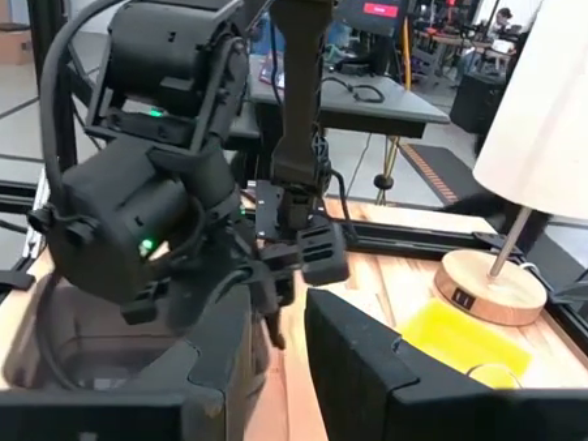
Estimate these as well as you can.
As for the point at x=348, y=108 and the point at x=463, y=298, the farther away is the point at x=348, y=108.
The camera is separated from the point at x=205, y=111 by 22.8 cm.
Along the camera's viewing axis, the point at x=484, y=158 is 56.4 cm out.
Measured from the camera, the point at x=549, y=133 is 48.5 cm away.
Seen from the camera, the point at x=481, y=97 lies at a depth of 444.8 cm.
